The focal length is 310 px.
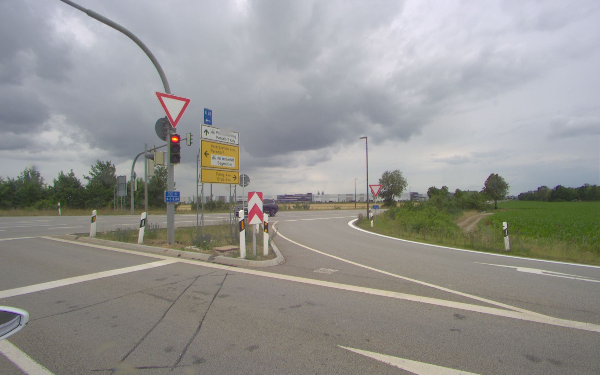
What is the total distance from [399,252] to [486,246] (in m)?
3.97

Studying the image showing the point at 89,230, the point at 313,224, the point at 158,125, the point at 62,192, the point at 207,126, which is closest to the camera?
the point at 158,125

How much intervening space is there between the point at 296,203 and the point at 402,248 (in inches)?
1999

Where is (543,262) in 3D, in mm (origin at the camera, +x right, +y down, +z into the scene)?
(6567, 1794, 8288)

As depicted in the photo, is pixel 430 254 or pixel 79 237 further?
pixel 79 237

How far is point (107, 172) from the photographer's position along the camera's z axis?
41721 millimetres

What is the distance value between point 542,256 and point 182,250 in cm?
1084

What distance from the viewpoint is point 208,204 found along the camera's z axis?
44.1 m

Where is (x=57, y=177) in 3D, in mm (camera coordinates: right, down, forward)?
(-31130, -1910, 39260)

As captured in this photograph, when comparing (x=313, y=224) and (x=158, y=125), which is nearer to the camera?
(x=158, y=125)

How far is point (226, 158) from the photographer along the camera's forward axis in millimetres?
13322

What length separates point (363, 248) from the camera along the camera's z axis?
33.1ft

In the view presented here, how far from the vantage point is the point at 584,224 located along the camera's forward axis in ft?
104

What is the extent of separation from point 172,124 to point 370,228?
1356cm

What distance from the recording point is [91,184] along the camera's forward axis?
39.1m

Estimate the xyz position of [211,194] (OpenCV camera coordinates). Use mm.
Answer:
(-10980, 126, 37981)

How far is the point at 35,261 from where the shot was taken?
725cm

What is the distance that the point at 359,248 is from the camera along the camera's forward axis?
9806mm

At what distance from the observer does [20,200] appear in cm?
3643

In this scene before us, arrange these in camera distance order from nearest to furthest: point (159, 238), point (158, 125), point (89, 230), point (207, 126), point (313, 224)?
point (158, 125) → point (159, 238) → point (207, 126) → point (89, 230) → point (313, 224)

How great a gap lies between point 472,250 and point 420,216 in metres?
8.47

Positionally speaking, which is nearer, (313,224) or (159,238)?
(159,238)

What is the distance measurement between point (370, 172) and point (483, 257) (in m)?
17.7
